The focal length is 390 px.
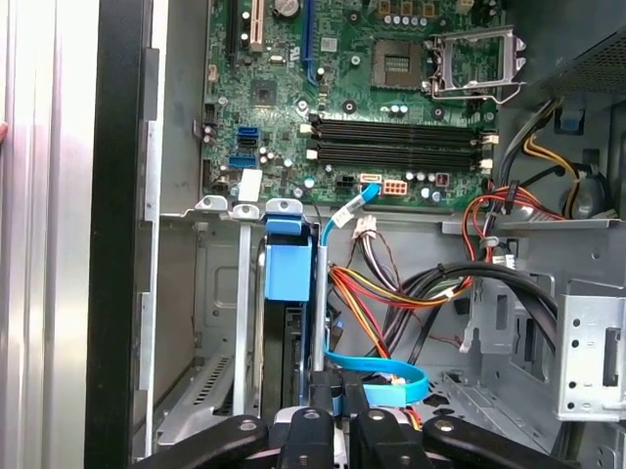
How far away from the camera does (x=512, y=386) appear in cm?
28.8

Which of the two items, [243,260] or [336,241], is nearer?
[243,260]

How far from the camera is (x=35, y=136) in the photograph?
13.26 inches

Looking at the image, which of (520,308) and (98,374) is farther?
(520,308)

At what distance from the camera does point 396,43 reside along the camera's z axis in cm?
32.5

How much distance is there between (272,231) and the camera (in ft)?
0.591

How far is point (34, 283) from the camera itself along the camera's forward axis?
0.340 metres

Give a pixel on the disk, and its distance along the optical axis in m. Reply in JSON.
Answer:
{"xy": [289, 268], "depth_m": 0.185}

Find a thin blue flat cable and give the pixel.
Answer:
(415, 382)

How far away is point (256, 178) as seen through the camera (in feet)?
0.878

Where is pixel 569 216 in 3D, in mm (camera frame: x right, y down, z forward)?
(211, -19, 314)

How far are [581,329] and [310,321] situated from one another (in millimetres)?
131

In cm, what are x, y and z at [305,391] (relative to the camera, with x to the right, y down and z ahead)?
(-0.4, 7.6, 19.4)

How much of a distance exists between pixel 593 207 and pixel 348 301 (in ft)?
0.780

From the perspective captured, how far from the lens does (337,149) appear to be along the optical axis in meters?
0.320

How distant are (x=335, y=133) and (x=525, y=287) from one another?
0.183 metres

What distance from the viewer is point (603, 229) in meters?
0.205
